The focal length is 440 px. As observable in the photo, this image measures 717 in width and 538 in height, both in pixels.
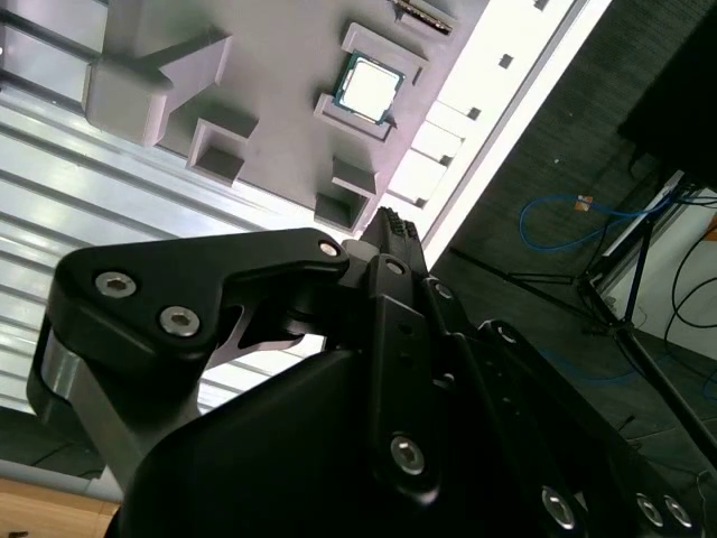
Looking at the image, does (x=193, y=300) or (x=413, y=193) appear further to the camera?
(x=413, y=193)

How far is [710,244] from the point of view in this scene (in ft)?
4.078

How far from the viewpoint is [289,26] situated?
287 mm

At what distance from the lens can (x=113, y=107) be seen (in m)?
0.179

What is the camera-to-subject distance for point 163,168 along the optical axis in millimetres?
347

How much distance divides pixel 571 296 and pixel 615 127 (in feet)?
1.773

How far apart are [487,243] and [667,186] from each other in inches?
19.57

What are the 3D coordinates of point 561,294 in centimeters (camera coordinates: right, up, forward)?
(66.5, -9.0, 143.6)

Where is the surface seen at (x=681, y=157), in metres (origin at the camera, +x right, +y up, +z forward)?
(0.747, 0.251, 1.010)

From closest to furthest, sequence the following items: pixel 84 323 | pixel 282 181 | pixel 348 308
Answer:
pixel 84 323 < pixel 348 308 < pixel 282 181

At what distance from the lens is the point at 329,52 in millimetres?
296

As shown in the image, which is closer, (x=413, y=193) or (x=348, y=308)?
(x=348, y=308)

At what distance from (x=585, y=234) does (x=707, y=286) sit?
0.387 m

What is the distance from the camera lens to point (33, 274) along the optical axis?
15.76 inches

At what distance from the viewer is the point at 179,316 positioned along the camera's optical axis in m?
0.077

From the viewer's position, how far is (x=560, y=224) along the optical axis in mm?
1351

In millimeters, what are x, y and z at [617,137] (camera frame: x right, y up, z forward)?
(711, 353, 1199)

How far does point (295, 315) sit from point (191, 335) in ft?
0.133

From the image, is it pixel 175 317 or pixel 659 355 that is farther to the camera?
pixel 659 355

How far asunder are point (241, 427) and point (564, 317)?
1.653 metres

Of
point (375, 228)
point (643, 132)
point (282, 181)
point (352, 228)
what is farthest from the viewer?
point (643, 132)

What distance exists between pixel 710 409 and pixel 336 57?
212.2 centimetres

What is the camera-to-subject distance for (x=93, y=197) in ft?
1.181
